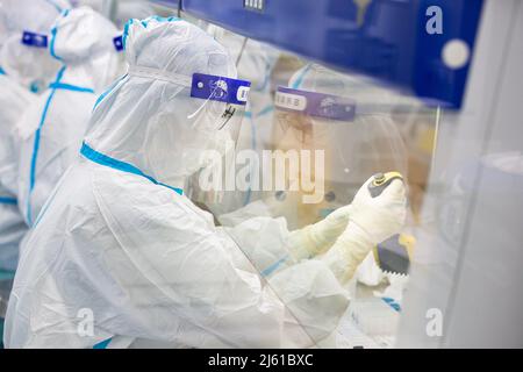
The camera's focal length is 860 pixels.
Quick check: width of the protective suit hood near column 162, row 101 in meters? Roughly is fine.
0.2 m

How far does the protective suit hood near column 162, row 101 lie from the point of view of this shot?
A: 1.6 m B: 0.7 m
A

